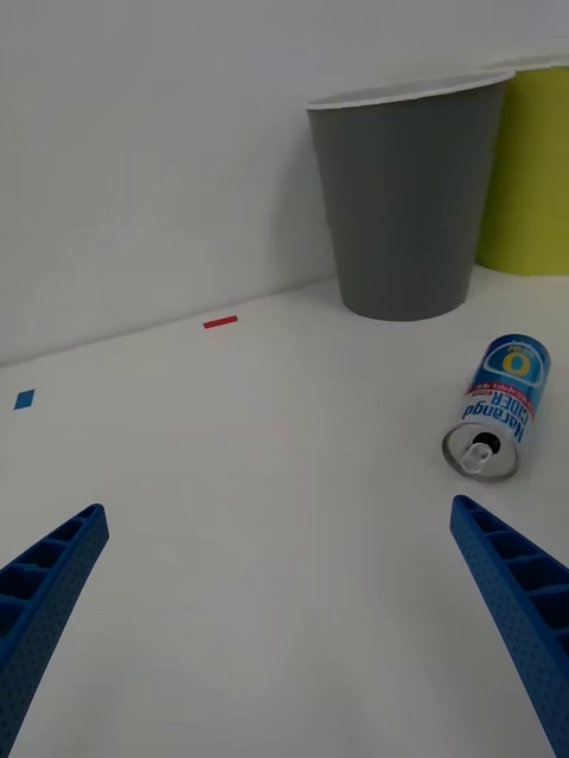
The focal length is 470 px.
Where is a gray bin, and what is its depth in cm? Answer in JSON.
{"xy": [406, 191], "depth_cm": 45.1}
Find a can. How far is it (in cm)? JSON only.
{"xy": [497, 417], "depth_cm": 30.8}
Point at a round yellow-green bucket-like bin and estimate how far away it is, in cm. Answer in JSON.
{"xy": [526, 214], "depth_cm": 55.9}
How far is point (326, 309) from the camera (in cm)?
60.4
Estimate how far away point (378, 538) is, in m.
0.296
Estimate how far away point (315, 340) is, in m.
0.537
